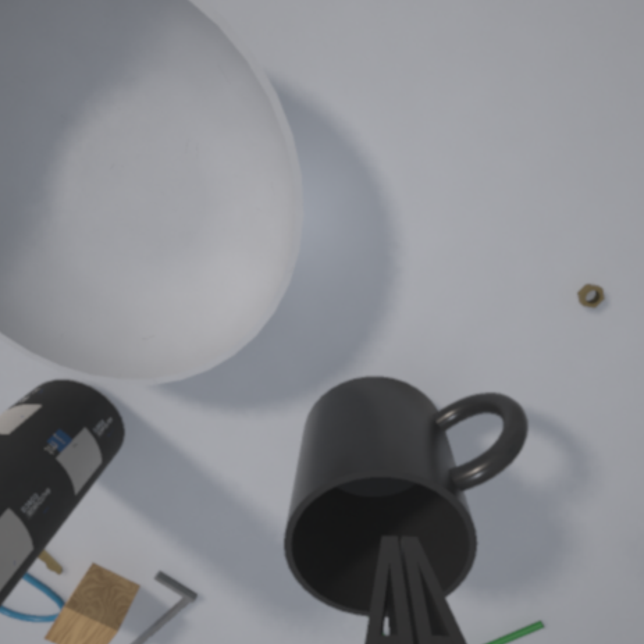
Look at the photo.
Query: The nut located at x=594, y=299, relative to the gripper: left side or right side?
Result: Confirmed: right.
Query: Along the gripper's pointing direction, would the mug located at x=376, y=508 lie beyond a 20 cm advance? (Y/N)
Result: N
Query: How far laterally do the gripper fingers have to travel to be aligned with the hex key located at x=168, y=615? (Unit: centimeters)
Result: 12.4 cm left to line up with the hex key located at x=168, y=615.
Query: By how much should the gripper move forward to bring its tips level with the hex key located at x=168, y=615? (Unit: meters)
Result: It's 0.162 m.
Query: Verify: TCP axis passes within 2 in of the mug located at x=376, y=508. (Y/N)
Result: N
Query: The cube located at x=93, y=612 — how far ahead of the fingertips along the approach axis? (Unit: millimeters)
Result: About 138 mm, forward only.
